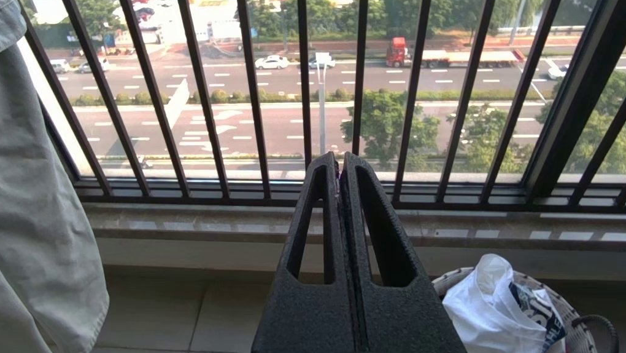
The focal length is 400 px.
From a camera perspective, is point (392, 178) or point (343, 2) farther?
point (392, 178)

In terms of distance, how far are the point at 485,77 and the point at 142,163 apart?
39.33 inches

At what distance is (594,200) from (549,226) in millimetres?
149

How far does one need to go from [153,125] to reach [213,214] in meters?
0.310

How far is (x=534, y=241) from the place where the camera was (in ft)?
3.894

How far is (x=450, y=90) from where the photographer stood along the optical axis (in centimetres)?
98.9

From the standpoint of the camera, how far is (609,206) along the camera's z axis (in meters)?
1.142

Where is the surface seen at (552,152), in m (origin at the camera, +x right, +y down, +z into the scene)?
(0.637, -0.065, 1.086)

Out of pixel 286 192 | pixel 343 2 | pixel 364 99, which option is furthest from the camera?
pixel 286 192

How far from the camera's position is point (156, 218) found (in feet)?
4.034

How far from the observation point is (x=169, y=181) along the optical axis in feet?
4.136

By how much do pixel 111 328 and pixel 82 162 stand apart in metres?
0.525

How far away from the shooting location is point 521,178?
47.40 inches

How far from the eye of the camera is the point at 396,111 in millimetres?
1043

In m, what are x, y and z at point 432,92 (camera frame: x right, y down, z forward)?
(0.290, -0.205, 0.996)

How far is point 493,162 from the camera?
3.649 ft

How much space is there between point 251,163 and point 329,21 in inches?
19.63

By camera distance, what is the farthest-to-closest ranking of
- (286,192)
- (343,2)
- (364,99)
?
(286,192) → (364,99) → (343,2)

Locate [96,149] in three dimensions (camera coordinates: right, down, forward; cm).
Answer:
(-66.5, -8.4, 121.6)

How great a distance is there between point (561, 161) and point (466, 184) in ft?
0.825

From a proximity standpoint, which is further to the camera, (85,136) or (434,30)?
(85,136)

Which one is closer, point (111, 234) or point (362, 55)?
point (362, 55)

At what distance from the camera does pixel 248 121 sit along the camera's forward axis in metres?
1.095
